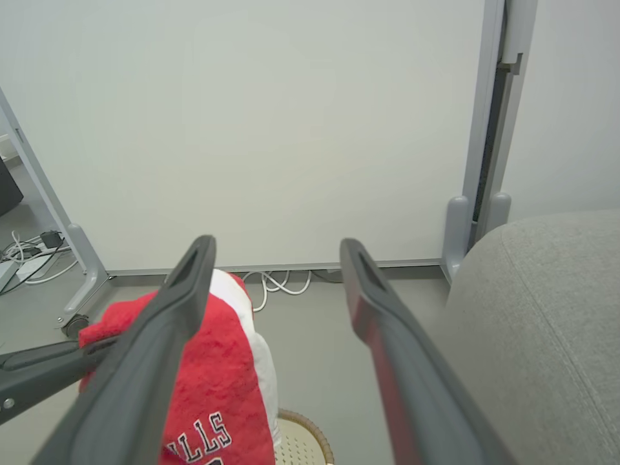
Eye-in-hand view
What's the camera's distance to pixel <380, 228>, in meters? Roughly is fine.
0.74 m
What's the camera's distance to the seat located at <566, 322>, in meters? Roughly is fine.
0.28 m
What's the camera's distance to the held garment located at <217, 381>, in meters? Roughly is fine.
0.20 m
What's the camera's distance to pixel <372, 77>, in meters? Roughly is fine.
0.57 m
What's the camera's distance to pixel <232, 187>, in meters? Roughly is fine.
0.70 m
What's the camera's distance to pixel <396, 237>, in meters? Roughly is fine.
0.75 m
